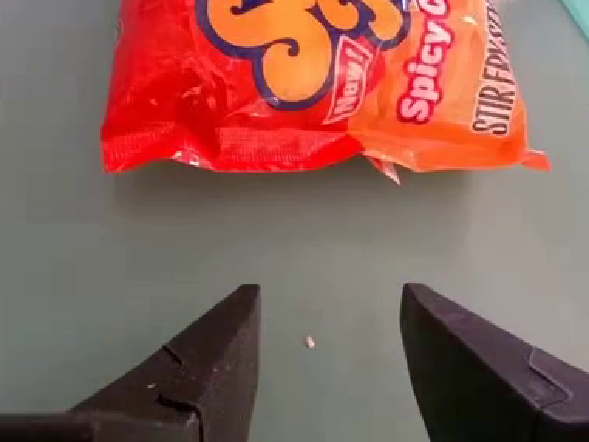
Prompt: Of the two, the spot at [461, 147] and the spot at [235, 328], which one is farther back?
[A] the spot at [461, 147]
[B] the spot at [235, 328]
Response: A

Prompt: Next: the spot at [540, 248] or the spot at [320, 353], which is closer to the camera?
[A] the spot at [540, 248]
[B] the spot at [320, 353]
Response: B

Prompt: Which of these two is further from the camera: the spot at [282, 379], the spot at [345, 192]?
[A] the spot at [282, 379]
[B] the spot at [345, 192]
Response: B

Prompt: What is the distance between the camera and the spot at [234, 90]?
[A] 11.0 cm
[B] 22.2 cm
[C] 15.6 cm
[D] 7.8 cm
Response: A

